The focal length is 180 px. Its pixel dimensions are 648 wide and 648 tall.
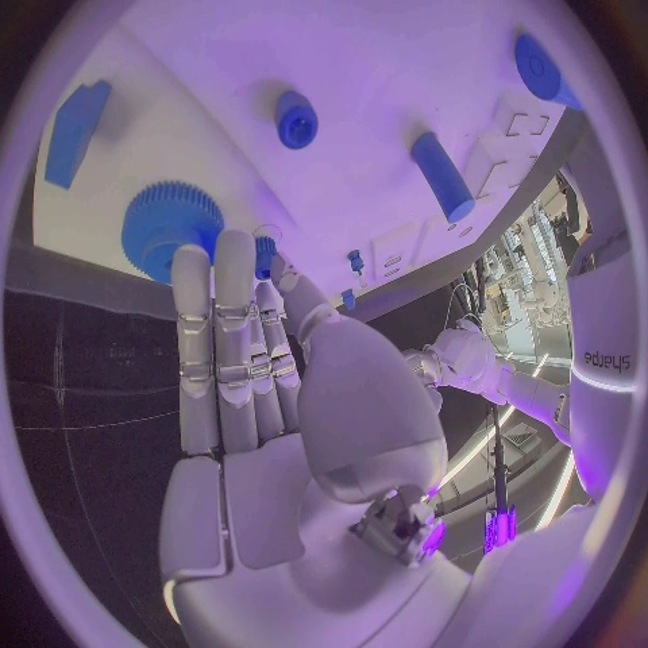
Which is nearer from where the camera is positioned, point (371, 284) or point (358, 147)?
point (358, 147)

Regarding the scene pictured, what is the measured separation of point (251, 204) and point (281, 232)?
35mm

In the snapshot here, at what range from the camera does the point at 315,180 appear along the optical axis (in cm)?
8.3

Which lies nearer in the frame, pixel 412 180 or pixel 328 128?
pixel 328 128

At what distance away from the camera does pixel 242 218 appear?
0.101 m

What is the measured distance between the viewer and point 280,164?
68mm

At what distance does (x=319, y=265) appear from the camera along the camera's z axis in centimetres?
19.2

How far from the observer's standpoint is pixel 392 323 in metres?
0.772

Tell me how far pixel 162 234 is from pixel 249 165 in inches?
2.03

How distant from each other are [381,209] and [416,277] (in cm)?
29.1

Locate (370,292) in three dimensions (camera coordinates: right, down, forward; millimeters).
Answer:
(106, -50, 357)

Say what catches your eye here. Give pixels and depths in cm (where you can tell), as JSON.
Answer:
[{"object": "blue cylinder", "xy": [443, 177], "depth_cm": 6.5}, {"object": "blue gear", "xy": [169, 227], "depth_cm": 6.9}, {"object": "blue block", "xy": [74, 128]}, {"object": "blue peg", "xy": [297, 120], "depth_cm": 4.2}]

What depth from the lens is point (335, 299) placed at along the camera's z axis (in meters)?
0.313

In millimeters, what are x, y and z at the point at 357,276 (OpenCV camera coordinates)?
(56, -54, 254)

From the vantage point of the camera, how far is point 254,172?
0.253 feet

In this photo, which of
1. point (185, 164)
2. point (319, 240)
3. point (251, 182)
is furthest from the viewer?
point (319, 240)

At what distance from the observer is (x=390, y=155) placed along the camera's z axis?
7.7cm

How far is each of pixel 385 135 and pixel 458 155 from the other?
70 mm
